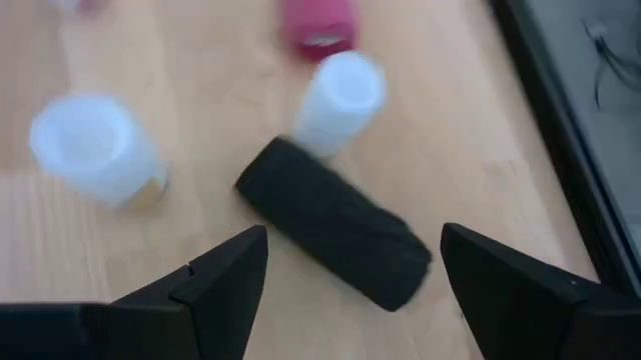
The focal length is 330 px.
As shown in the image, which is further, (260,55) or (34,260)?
(260,55)

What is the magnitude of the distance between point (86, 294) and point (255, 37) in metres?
0.160

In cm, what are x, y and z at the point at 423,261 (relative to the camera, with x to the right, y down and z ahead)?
(5.0, 3.8, 15.8)

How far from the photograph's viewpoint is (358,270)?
15.7cm

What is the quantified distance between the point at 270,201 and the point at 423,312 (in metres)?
0.110

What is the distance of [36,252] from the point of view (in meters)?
0.141

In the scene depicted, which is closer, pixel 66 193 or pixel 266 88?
pixel 66 193

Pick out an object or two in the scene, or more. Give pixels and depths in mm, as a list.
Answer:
- pink cylinder [321,24]: 172 mm
- black cylinder [336,229]: 156 mm

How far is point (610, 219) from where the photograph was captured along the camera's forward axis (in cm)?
22.9

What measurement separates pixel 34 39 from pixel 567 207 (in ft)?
1.120

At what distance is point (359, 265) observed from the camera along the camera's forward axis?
15.6 centimetres

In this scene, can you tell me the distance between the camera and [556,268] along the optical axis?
7.3 centimetres

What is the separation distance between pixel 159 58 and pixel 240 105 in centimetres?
4.9

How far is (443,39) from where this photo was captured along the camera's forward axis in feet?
0.775

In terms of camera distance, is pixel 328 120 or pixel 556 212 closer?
pixel 328 120

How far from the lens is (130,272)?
0.490ft

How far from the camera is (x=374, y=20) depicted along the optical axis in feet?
0.728

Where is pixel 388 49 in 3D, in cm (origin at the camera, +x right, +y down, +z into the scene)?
(4.5, -9.1, 22.0)
